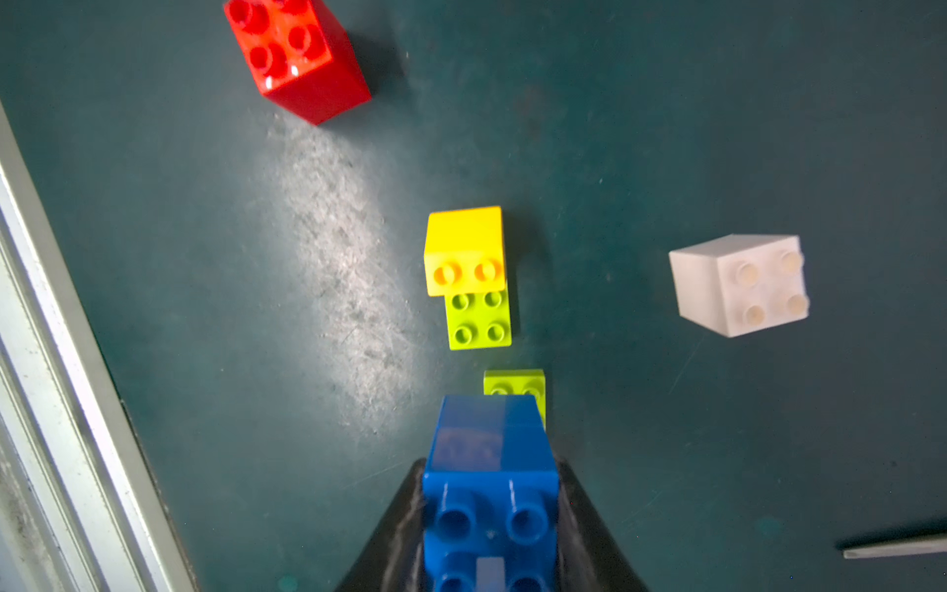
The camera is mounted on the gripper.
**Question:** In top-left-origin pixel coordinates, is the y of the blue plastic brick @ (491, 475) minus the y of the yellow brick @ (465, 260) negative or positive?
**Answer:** positive

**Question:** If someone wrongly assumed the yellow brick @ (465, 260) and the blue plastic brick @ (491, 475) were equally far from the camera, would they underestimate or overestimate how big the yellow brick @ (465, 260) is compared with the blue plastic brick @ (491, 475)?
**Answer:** underestimate

